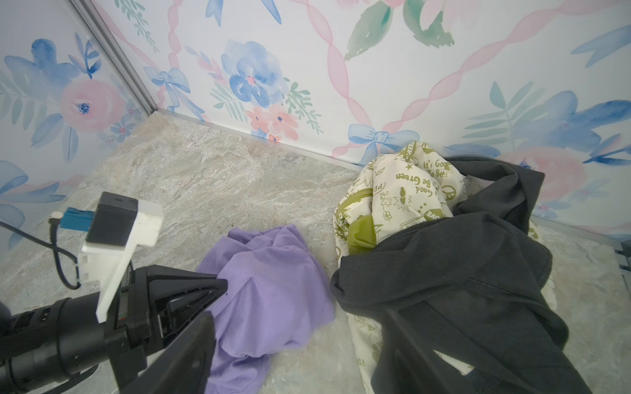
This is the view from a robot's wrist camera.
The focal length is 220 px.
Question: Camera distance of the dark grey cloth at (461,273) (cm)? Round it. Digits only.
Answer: 28

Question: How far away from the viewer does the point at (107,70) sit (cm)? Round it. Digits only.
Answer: 58

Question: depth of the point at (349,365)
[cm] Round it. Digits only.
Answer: 33

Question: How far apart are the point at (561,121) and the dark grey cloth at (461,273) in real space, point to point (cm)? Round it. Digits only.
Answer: 28

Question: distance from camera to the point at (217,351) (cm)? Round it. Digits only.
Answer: 8

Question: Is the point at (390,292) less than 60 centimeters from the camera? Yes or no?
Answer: yes

